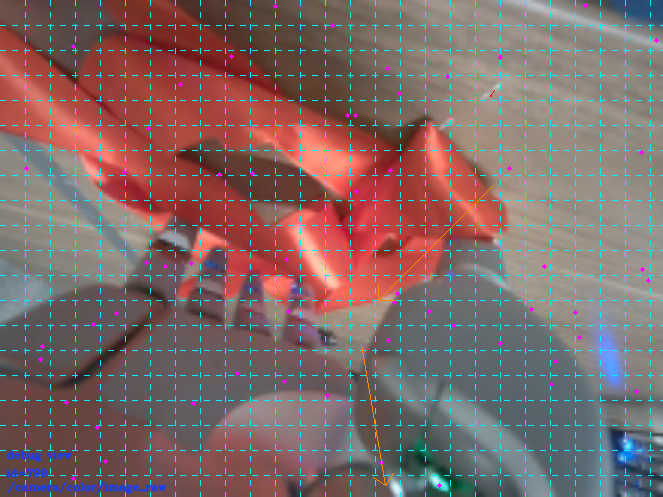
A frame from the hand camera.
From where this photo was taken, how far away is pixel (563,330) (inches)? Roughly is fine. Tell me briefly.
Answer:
Estimated at 11 inches.
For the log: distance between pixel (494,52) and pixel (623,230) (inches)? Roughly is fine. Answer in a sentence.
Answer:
I get 4 inches.
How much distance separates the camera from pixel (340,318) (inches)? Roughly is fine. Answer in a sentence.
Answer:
I'd estimate 14 inches.
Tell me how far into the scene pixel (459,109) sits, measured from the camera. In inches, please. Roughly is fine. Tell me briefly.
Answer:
Close to 4 inches.
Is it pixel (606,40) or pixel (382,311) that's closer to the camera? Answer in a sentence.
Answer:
I'd say pixel (606,40).
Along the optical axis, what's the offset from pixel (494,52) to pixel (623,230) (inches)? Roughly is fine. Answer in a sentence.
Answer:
It's 2 inches farther away.
